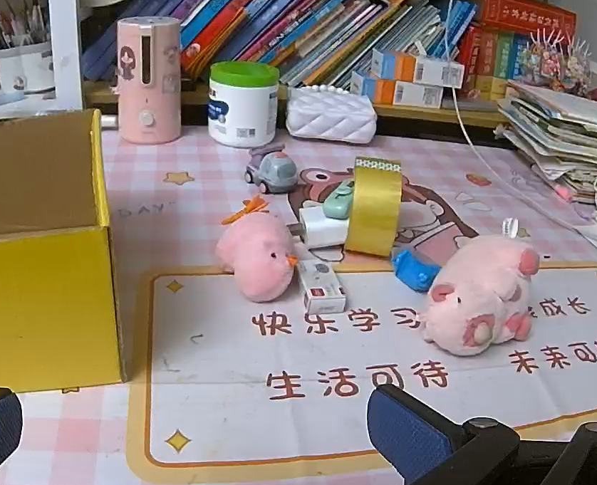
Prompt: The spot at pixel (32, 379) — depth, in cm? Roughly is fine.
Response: About 30 cm

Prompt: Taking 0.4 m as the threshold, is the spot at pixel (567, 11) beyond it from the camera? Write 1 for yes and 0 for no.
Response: 1

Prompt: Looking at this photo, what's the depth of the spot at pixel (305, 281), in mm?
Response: About 432 mm

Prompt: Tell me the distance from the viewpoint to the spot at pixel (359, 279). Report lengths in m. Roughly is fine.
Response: About 0.47 m

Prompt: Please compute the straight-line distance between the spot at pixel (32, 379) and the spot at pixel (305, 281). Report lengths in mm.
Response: About 224 mm

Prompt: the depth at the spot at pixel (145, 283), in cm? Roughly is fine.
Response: About 42 cm

